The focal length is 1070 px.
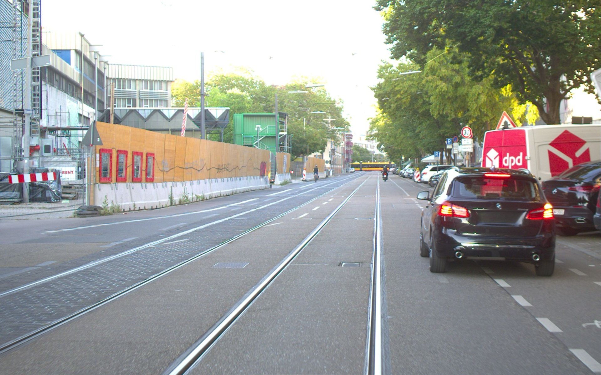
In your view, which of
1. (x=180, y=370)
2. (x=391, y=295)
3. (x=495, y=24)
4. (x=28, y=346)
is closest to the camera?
(x=180, y=370)

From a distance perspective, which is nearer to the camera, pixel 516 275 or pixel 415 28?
pixel 516 275

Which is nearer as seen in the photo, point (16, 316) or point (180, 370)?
point (180, 370)

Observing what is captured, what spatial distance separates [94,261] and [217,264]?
2173mm

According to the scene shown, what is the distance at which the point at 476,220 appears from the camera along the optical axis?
1498 centimetres

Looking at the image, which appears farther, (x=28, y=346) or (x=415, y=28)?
(x=415, y=28)

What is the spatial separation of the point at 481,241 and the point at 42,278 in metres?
6.07

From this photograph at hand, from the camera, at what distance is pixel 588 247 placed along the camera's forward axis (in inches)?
812

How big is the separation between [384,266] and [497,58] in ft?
83.0

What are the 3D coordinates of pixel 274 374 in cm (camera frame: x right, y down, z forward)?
(-17, 140, 788)

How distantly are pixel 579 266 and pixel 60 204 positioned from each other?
86.9 ft

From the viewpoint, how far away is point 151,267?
639 inches

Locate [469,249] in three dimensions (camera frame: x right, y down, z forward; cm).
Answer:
(237, 90, 1489)

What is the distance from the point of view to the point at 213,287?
13417 millimetres

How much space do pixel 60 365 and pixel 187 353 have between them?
3.48 ft

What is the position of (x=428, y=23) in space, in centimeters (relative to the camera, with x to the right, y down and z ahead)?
(403, -493, 3312)

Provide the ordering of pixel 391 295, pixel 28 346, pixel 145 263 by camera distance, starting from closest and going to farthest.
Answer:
1. pixel 28 346
2. pixel 391 295
3. pixel 145 263

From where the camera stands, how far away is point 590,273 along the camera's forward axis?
52.6ft

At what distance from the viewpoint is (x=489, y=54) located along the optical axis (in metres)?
39.6

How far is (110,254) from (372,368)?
37.1 feet

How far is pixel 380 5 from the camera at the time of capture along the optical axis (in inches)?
1245

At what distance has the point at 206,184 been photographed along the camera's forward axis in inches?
2031

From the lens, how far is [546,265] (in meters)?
15.5
